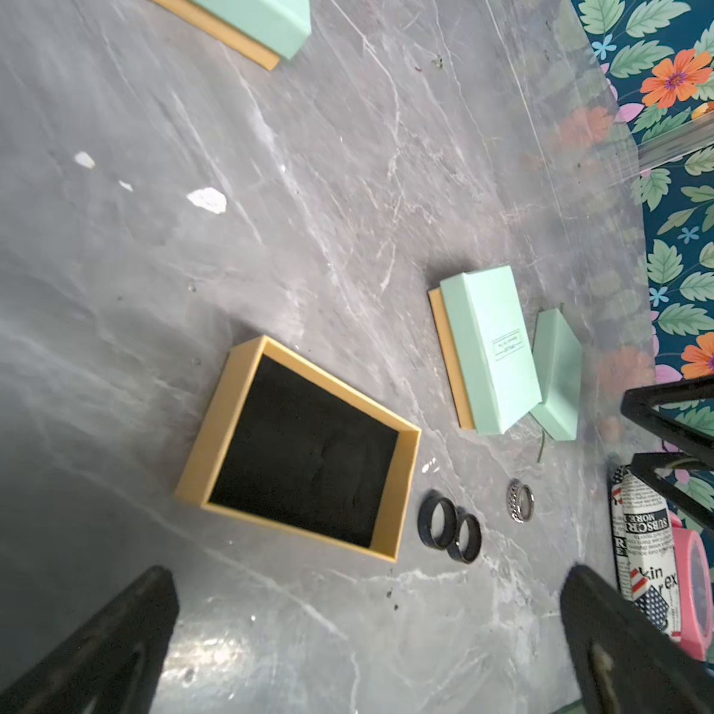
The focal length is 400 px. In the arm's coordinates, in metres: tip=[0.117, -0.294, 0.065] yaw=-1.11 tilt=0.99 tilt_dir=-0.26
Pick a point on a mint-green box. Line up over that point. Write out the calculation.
Mint-green box: pixel (481, 296)
Spot straight below the gripper: (254, 546)
Offset right in the picture ≈ 0.101 m
Offset up in the picture ≈ 0.102 m
Picture right, in the arm's axes = (cos(yaw), sin(yaw)) = (cos(-1.11), sin(-1.11)) = (0.445, -0.896)
Picture up, in the arm's axes = (-sin(yaw), cos(yaw)) = (0.896, 0.445)
Move = offset right × picture right + offset up × picture up = 0.101 × (0.445, -0.896) + 0.102 × (0.896, 0.445) = (0.136, -0.045) m
Target = tip + move = (0.117, -0.294) + (0.136, -0.045) = (0.253, -0.339) m
Length of the move = √(0.136² + (-0.045)²) = 0.143 m
Lined up before the move (within 0.02 m)? 0.143 ≥ 0.02, so no
